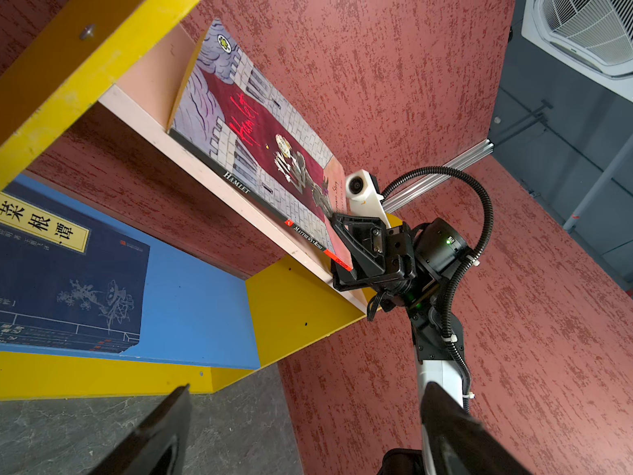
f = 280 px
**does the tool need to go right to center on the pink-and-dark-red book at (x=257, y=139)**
no

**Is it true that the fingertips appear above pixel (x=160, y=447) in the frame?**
yes

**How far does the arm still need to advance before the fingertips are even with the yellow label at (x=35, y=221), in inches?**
around 8.0 in

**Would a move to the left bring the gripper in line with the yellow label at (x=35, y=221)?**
yes

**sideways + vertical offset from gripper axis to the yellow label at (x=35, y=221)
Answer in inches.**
left 10.9 in, down 0.8 in

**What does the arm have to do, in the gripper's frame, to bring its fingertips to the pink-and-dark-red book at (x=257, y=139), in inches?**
left 1.4 in, up 2.3 in, forward 6.8 in

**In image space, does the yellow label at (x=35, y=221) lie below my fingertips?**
no

